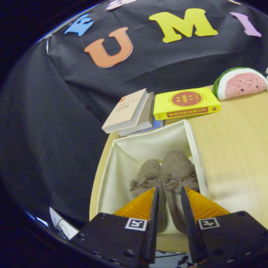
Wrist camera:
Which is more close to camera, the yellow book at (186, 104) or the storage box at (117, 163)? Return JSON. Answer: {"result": "storage box"}
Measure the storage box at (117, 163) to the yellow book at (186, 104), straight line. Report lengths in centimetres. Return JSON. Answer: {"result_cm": 34.8}
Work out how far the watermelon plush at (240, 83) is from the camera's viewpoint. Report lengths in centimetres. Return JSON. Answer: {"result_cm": 29.8}
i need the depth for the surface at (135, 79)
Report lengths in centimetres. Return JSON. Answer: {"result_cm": 71.6}
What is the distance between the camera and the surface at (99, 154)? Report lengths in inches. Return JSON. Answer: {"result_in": 36.9}
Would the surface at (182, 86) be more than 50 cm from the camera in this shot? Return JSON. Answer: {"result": true}
